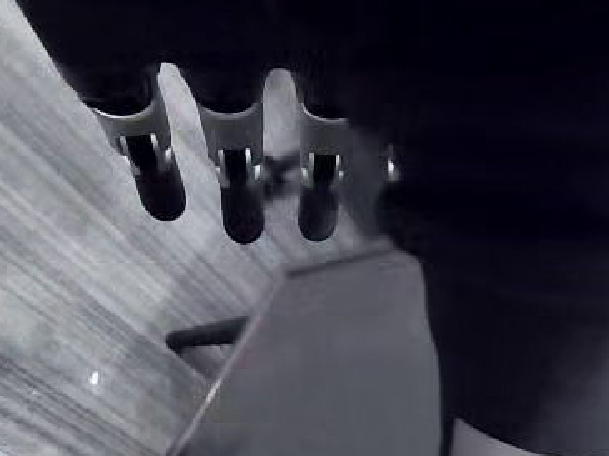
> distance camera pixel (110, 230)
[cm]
67.0 centimeters
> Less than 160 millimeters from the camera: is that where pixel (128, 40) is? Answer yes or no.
Yes
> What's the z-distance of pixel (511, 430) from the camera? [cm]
6.0 centimeters
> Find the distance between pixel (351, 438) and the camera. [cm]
29.7 centimeters
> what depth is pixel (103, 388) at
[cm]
62.1 centimeters
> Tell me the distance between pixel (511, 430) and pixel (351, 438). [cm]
26.0 centimeters
